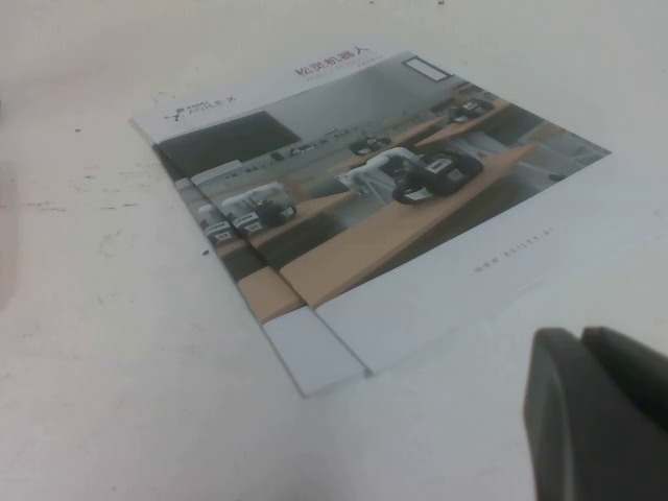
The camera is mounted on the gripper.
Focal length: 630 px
Depth comparison between point column 197, row 360 and the brochure @ column 396, row 198: which is farther?
Answer: It's the brochure @ column 396, row 198.
Is point column 136, row 186 nearer the camera than point column 436, row 269, or is it the reverse?
Answer: Looks like point column 436, row 269.
Estimate the camera's range to point column 428, row 143. In inches, please.
Answer: Roughly 16.0 inches from the viewpoint.
So how far away from us is point column 664, row 367 in this picture (inches)?
Answer: Depth: 3.8 inches.
